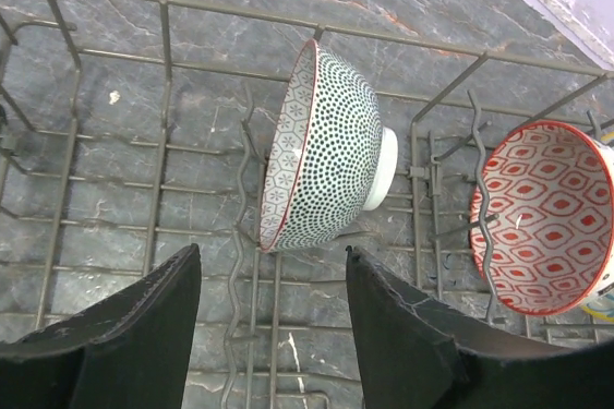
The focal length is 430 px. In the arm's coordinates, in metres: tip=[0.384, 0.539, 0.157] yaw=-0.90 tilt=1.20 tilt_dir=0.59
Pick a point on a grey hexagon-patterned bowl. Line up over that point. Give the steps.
Grey hexagon-patterned bowl: pixel (327, 140)
Going straight down, the gripper lands at: (232, 299)
Gap right in the image ≈ 0.026 m
Gap up in the image ≈ 0.056 m
Image right, in the arm's axes = (cos(yaw), sin(yaw)) = (cos(-0.90), sin(-0.90)) = (0.622, -0.783)
Image up, in the arm's axes = (-sin(yaw), cos(yaw)) = (0.783, 0.622)
Move = gap right · image right + gap up · image up = 0.026 · (0.622, -0.783) + 0.056 · (0.783, 0.622) = (0.060, 0.014) m
New position = tip + move = (0.384, 0.539) + (0.060, 0.014) = (0.444, 0.553) m
Length of the move = √(0.060² + 0.014²) = 0.062 m
Lined up to begin with (within 0.02 m)? 0.062 ≥ 0.02, so no
